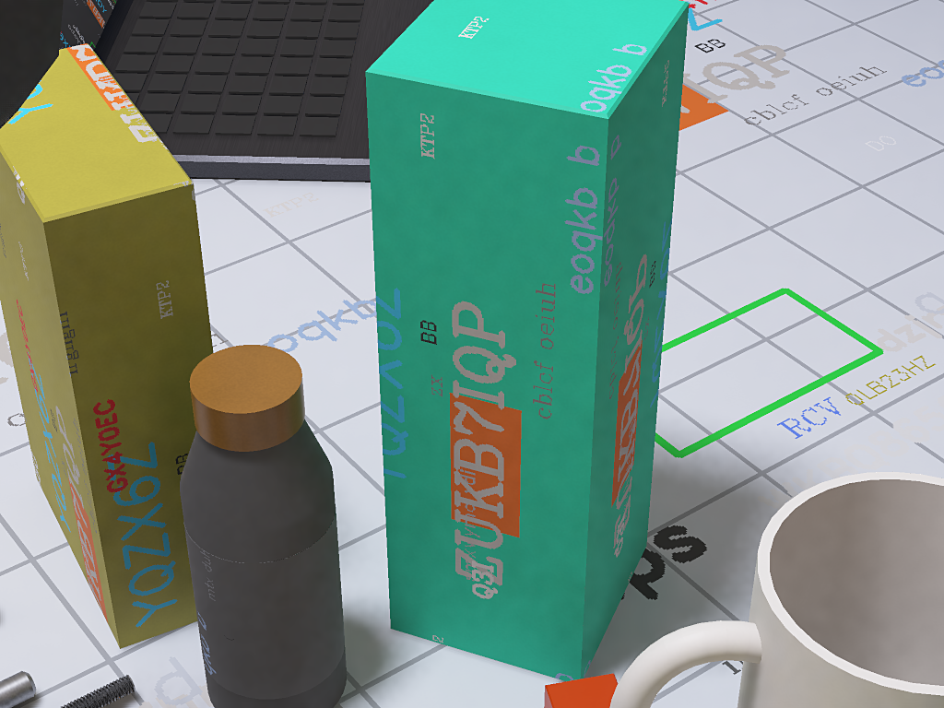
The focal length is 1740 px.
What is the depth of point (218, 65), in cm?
82.8
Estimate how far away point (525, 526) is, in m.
0.50
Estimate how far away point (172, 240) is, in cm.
47.1
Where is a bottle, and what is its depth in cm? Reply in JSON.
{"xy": [262, 536], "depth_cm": 47.1}
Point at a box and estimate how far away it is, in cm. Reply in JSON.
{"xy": [105, 333], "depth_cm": 47.7}
